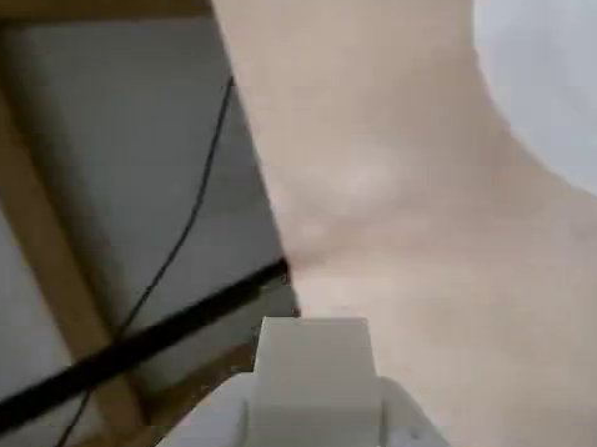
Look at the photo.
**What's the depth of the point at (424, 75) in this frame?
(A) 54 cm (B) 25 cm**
B

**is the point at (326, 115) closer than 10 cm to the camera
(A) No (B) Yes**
A

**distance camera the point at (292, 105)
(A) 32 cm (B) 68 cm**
A

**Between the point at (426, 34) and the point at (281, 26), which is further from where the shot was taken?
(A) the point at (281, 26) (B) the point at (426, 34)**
A

